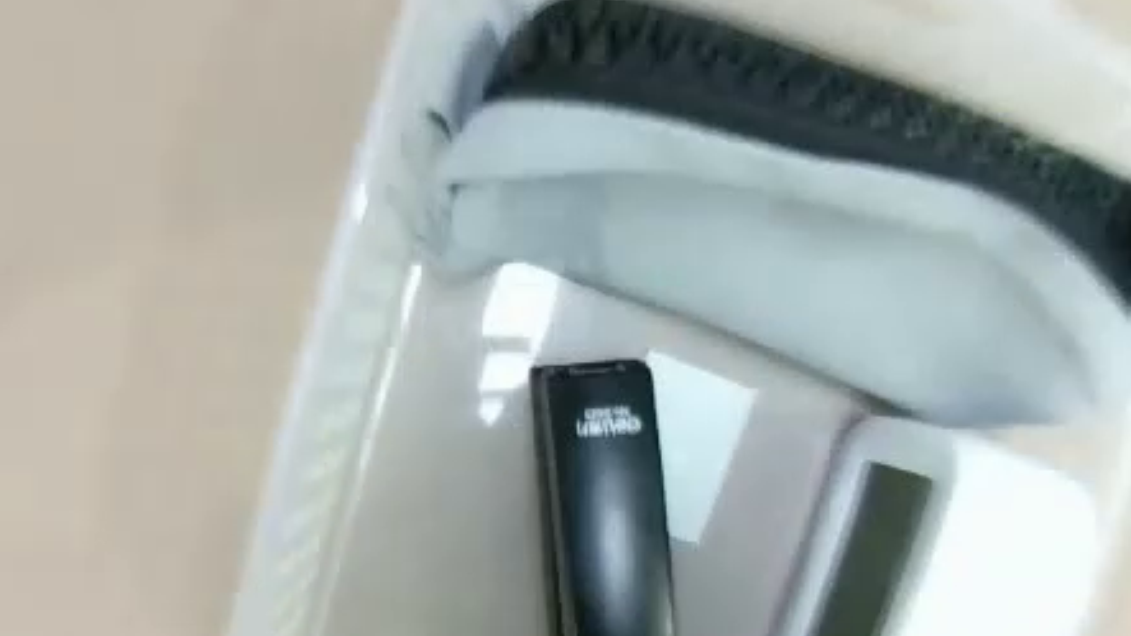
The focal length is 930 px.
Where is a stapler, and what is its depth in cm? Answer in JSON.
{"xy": [606, 583], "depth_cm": 24.8}
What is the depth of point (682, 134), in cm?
16.9
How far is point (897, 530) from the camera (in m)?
0.229
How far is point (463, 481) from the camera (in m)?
0.276
